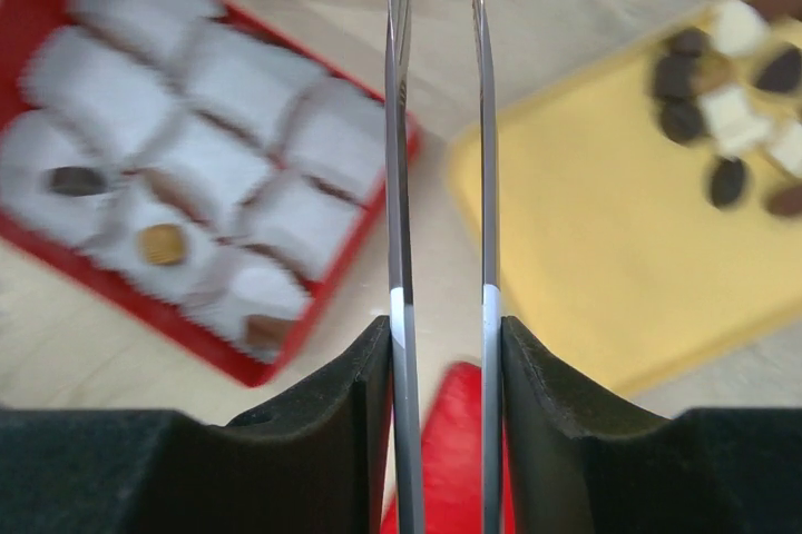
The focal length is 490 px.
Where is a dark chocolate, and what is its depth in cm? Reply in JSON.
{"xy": [74, 180], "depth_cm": 33.0}
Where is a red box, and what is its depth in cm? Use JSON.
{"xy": [5, 50], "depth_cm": 29.7}
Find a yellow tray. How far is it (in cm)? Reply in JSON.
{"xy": [651, 278], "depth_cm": 34.9}
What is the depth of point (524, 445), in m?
0.088
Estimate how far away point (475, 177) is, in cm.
34.1
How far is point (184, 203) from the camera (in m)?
0.333
